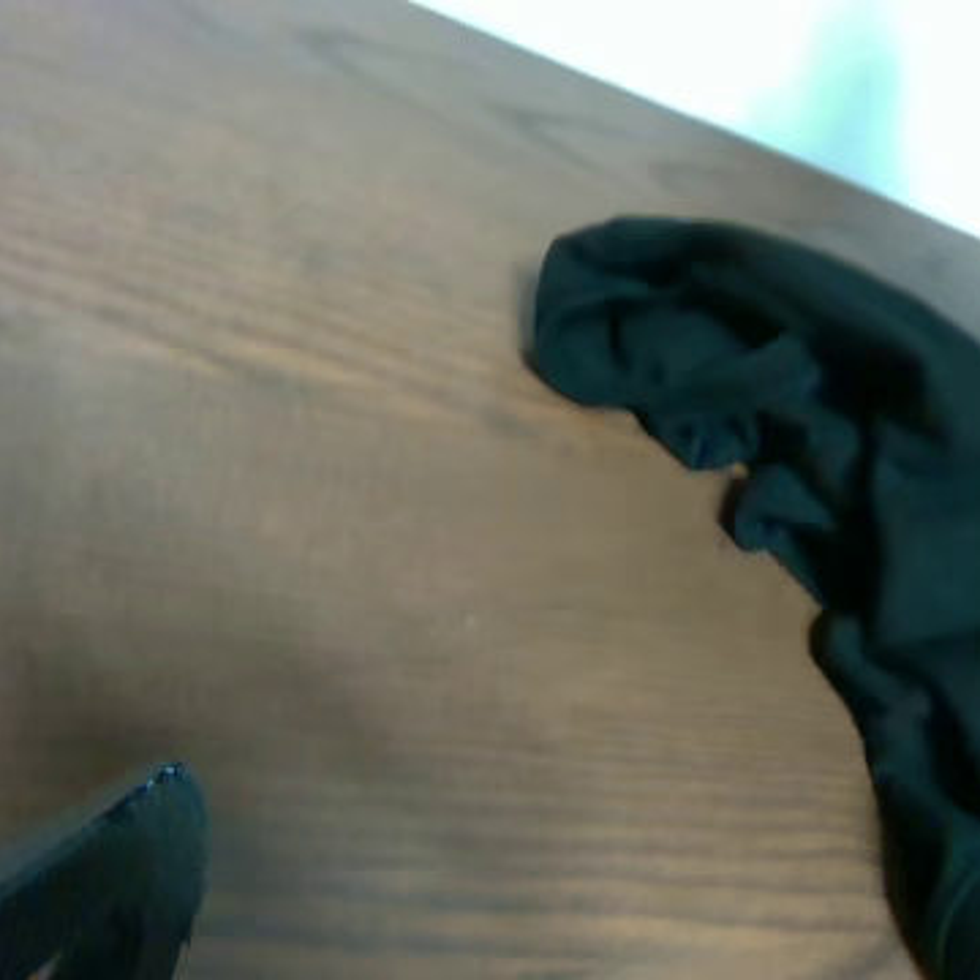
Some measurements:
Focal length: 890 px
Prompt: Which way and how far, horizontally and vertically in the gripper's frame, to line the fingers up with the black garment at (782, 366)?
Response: 2.7 inches to the right; 1.6 inches down

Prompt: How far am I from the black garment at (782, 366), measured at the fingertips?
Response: 11.2 inches

